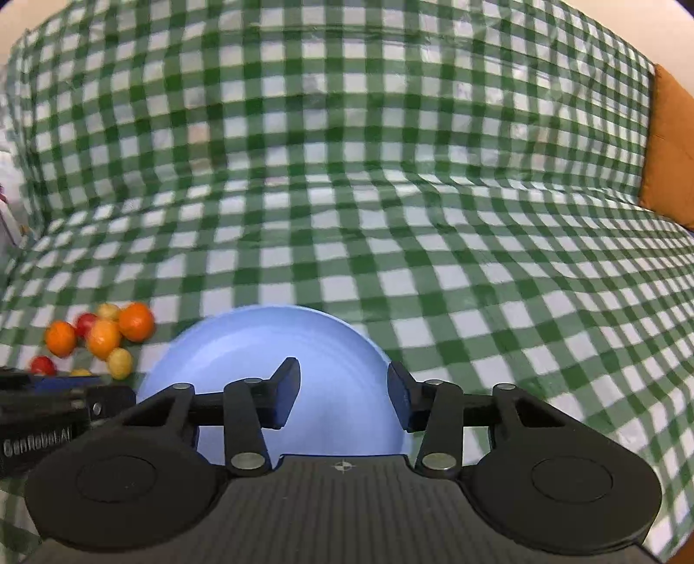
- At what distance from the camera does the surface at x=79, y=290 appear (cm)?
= 29.9
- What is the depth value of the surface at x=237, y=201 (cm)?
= 41.6
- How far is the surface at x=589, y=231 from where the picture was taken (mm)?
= 433
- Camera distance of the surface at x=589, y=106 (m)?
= 0.445
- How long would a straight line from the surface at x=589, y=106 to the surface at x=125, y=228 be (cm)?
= 87.6
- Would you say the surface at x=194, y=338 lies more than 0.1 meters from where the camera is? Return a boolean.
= true
